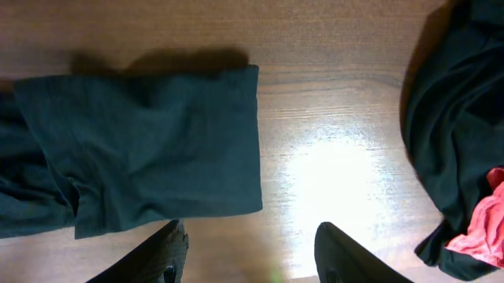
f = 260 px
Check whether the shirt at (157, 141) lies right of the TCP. No
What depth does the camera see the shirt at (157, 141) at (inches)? 9.4 in
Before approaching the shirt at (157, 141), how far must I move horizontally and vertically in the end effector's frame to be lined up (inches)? Left: 3.4 in and down: 1.1 in
